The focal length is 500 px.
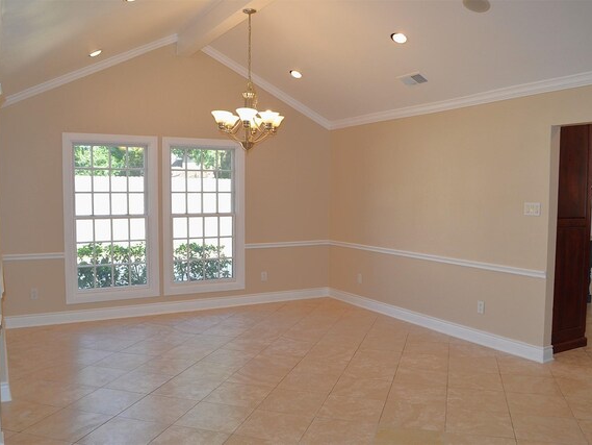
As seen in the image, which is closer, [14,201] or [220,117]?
[220,117]

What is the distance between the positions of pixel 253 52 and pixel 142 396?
4040mm

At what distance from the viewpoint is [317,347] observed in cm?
499

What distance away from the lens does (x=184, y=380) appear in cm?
408

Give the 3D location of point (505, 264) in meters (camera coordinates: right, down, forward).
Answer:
(2.01, 0.40, 4.82)

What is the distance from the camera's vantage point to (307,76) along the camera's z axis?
19.9 ft

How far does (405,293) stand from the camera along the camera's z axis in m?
6.00

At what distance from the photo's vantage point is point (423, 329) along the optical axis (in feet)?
18.4

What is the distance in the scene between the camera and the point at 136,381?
4.06m

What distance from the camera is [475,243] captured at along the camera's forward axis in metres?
5.10

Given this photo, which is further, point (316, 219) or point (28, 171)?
point (316, 219)

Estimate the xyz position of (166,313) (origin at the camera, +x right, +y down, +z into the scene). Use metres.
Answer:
(-1.61, 1.13, 6.25)

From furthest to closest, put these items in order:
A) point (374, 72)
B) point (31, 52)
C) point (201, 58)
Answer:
point (201, 58), point (374, 72), point (31, 52)

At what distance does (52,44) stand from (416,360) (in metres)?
4.14

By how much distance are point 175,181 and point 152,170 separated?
0.34 meters

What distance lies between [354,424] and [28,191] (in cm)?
431

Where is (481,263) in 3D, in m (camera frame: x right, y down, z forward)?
(1.86, 0.41, 5.04)

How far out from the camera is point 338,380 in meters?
4.12

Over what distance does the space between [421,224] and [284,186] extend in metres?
2.09

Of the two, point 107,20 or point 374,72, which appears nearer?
point 107,20

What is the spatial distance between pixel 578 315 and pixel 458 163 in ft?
6.31

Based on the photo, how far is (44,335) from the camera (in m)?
5.30

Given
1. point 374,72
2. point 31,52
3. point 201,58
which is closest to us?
point 31,52
